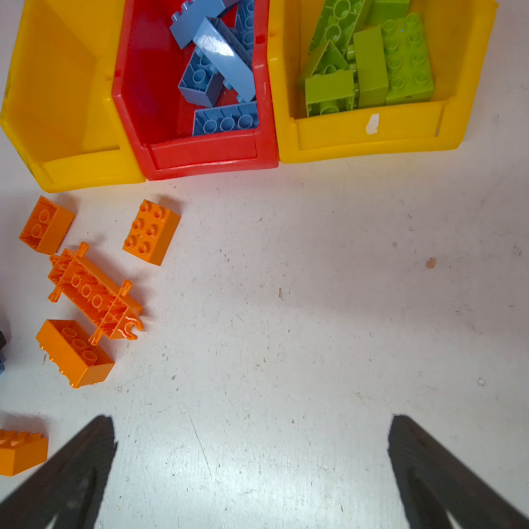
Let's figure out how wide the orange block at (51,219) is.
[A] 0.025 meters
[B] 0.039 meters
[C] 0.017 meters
B
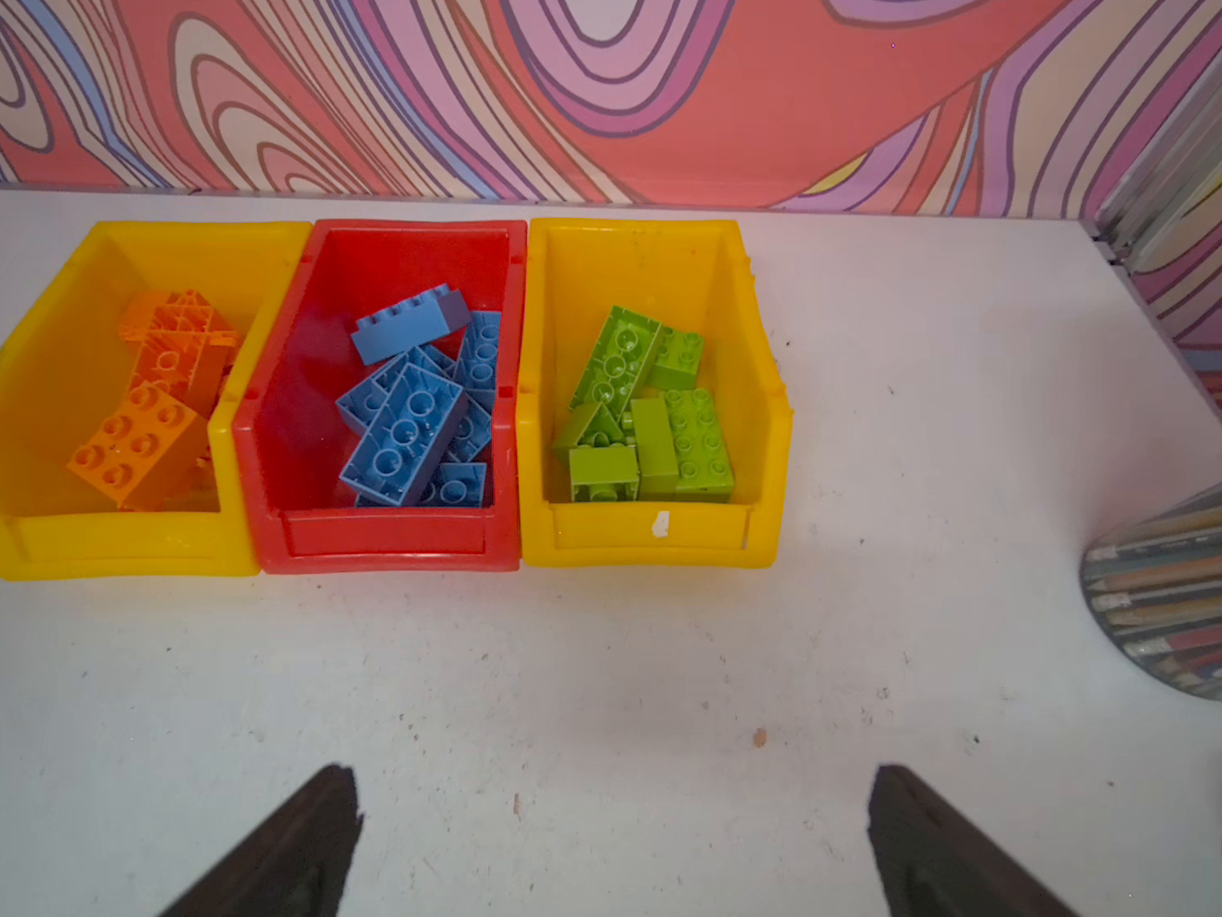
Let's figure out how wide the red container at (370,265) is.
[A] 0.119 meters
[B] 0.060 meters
A
